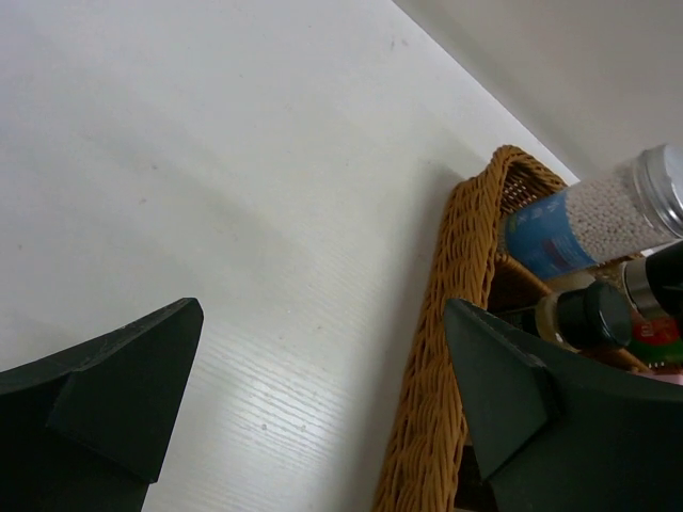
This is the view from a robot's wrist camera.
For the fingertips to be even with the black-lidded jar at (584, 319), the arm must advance 4.5 cm.
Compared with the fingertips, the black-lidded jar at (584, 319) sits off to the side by 15.1 cm to the right.
